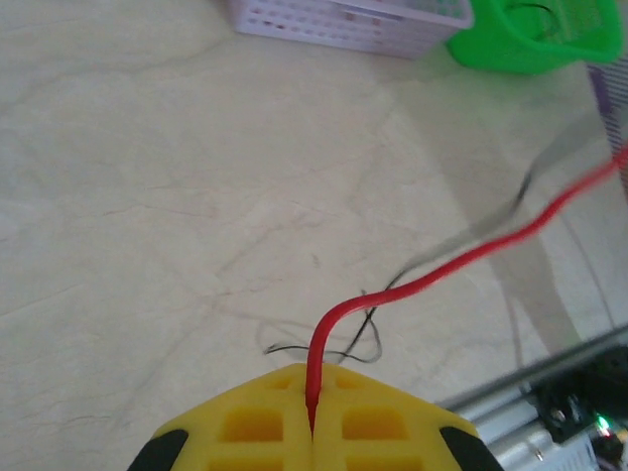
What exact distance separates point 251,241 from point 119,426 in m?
0.172

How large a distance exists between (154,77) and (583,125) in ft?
2.118

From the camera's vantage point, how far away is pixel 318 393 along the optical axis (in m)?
0.075

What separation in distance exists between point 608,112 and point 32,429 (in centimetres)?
93.7

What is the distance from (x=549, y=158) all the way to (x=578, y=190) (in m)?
0.065

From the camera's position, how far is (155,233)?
317 millimetres

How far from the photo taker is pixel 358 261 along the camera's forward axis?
39.7cm

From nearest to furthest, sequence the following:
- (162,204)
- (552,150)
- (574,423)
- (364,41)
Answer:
(162,204) < (364,41) < (574,423) < (552,150)

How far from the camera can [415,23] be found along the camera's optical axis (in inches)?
15.73

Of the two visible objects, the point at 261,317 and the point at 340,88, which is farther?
the point at 340,88

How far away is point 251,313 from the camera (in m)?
0.339

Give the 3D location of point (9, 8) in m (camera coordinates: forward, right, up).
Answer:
(0.301, -0.236, 0.176)

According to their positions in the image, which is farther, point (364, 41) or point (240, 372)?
point (364, 41)

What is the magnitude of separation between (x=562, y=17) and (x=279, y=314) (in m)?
0.609

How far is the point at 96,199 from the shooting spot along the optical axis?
302mm

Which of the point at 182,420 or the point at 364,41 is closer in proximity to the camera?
the point at 182,420

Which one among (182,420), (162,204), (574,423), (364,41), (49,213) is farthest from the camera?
(574,423)

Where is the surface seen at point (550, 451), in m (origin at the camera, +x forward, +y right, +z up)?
(0.461, 0.276, -0.252)

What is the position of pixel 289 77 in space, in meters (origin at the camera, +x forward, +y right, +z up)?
(0.403, -0.025, 0.162)

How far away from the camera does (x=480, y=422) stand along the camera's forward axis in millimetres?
424

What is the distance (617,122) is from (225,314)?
783 mm

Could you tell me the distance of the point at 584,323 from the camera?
1.761ft

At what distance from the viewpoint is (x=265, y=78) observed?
0.391m
